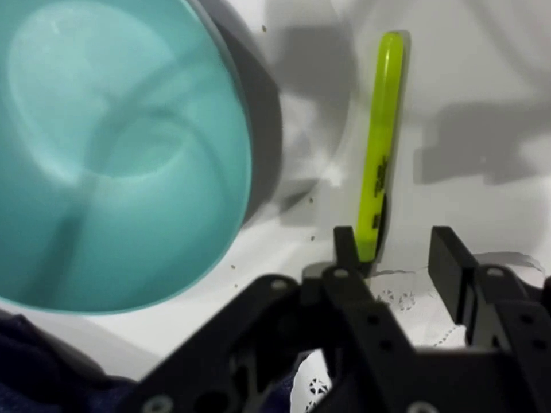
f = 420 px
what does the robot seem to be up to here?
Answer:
it looks like the gripper is reaching to pick up the yellow-green stick, maybe to put it in the bowl.
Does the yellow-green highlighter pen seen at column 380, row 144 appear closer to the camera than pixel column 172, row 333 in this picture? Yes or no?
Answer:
yes
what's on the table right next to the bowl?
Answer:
a thin yellow-green stick-like thing
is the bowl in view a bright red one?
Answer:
no, it's teal
